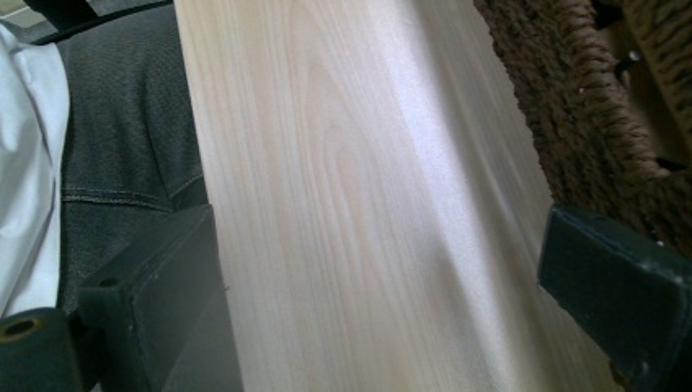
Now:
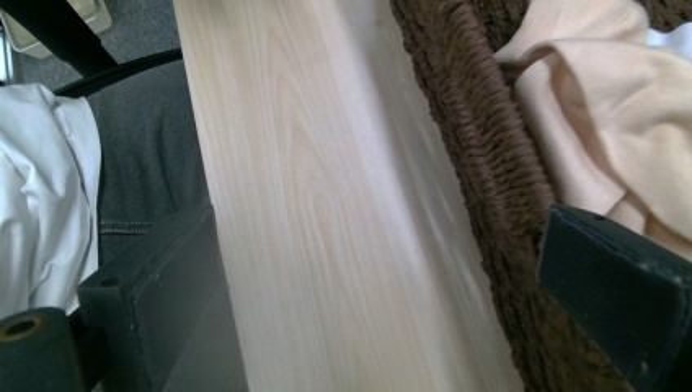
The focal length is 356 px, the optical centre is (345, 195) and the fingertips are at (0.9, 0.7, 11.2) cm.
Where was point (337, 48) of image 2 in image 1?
out of view
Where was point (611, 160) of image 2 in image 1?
out of view
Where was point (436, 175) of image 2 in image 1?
[498, 124]
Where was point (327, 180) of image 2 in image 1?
[353, 130]
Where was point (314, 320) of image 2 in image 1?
[335, 312]
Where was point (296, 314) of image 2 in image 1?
[311, 303]
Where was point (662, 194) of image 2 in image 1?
out of view
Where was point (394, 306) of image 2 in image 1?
[443, 294]
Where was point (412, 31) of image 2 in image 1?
out of view
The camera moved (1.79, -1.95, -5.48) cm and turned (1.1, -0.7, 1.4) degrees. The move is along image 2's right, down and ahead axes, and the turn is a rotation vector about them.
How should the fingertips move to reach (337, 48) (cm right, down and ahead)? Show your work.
In image 1: out of view, so can't triangulate
Estimated depth ≈ 25.7 cm
Right of the camera = (x - centre x) · depth / focal length = (337 - 345) · 25.7 / 356 = -0.6 cm
Down from the camera = (y - centre y) · depth / focal length = (48 - 195) · 25.7 / 356 = -10.6 cm
From the fingertips = (right, down, depth) - fingertips = (-0.6, -10.6, 25.7) - (0.9, 0.7, 11.2) = (-1.5, -11.3, 14.5) cm
If I closed now, would that point be between the fingertips? no
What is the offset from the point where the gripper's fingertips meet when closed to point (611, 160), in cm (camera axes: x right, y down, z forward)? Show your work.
In image 1: out of view, so can't triangulate
Estimated depth ≈ 17.4 cm
Right of the camera = (x - centre x) · depth / focal length = (611 - 345) · 17.4 / 356 = 13.0 cm
Down from the camera = (y - centre y) · depth / focal length = (160 - 195) · 17.4 / 356 = -1.7 cm
From the fingertips = (right, down, depth) - fingertips = (13.0, -1.7, 17.4) - (0.9, 0.7, 11.2) = (12.1, -2.4, 6.2) cm
If I closed now, would that point be between the fingertips? no
